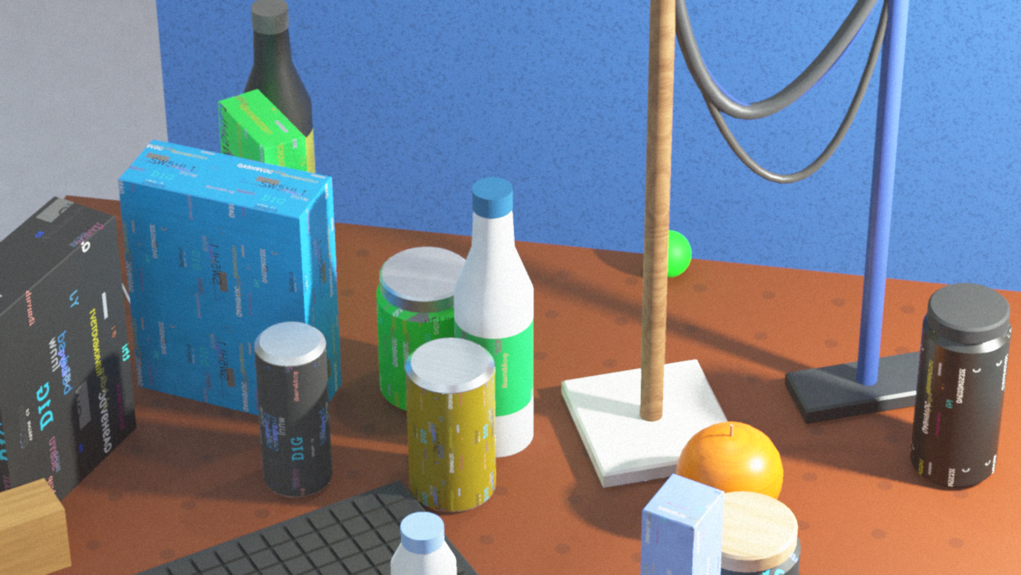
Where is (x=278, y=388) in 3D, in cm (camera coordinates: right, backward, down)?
(-17.1, -222.1, 7.5)

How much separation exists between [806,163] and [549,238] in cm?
27.3

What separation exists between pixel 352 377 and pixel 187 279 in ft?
0.568

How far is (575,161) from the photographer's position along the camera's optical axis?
2.899 m

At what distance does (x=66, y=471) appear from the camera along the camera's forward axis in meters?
2.278

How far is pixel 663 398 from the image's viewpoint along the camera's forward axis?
7.645ft

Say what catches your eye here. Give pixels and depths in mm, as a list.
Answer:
- jar [758, 536]: 2085 mm

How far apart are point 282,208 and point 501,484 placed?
0.271 meters

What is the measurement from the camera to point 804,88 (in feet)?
7.190

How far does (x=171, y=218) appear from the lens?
2284mm

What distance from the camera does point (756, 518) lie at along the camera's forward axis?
6.894 ft

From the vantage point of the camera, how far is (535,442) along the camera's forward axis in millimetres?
2340

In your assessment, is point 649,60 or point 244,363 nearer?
point 649,60

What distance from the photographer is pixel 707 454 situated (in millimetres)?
2220

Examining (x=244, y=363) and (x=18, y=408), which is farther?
(x=244, y=363)

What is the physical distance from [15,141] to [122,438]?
1.729 m

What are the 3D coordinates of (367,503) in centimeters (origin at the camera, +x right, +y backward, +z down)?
(-10.8, -225.4, 16.3)
